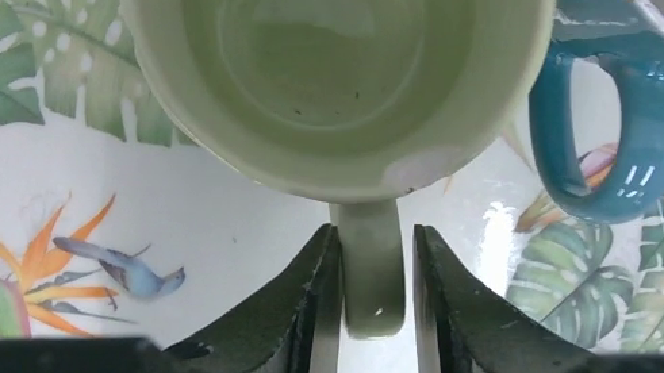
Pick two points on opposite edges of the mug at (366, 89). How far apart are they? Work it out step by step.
Real span: about 7.5 cm
Edge pixels: (152, 89), (528, 89)
Apparent span = 528 - 152 = 376 px
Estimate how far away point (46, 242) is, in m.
0.198
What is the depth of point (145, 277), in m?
0.205
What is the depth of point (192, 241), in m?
0.206
